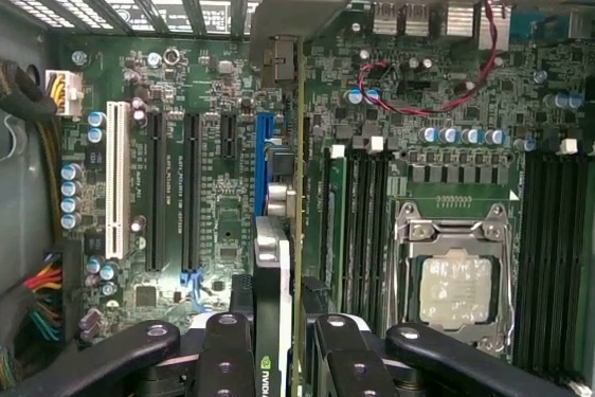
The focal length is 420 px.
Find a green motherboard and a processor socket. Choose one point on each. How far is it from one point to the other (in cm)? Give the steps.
Green motherboard: pixel (218, 248), depth ≈ 24.3 cm
Processor socket: pixel (455, 285), depth ≈ 24.6 cm
Gap in the image plane ≈ 14.2 cm
Depth gap = 24.6 - 24.3 = 0.3 cm
Straight-line distance = √(gap in the image plane² + depth gap²) = √(14.2² + 0.3²) = 14.2 cm
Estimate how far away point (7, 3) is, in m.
0.178
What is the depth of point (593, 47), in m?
0.250
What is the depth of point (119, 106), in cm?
22.3
